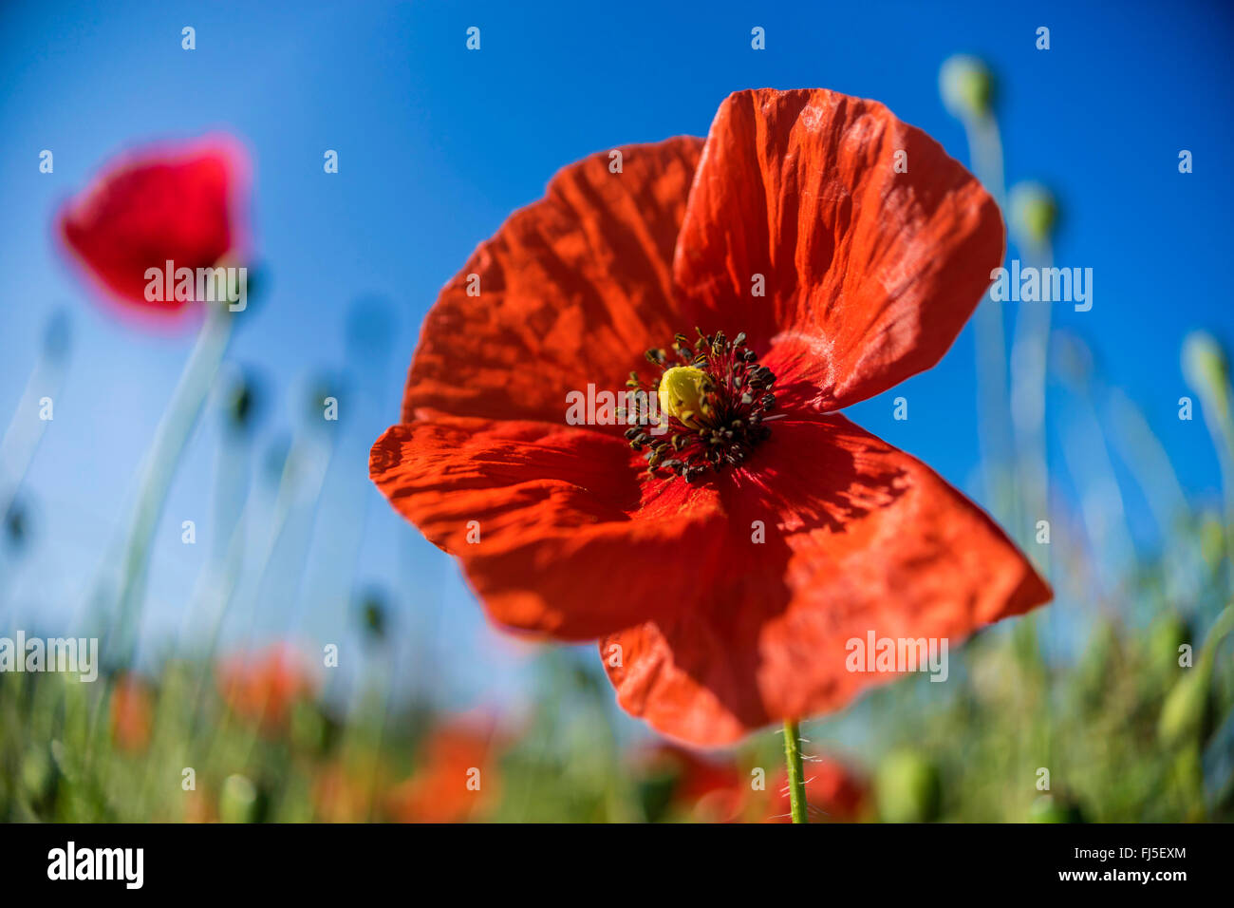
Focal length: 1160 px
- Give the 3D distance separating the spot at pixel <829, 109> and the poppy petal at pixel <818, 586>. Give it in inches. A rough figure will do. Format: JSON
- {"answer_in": 2}
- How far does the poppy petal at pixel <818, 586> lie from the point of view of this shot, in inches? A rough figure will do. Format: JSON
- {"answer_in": 4}
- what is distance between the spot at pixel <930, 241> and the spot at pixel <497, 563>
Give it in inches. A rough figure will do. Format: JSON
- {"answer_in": 2}
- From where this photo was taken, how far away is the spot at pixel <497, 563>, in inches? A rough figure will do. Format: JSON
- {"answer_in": 4}
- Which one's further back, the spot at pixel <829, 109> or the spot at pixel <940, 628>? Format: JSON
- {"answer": "spot at pixel <829, 109>"}
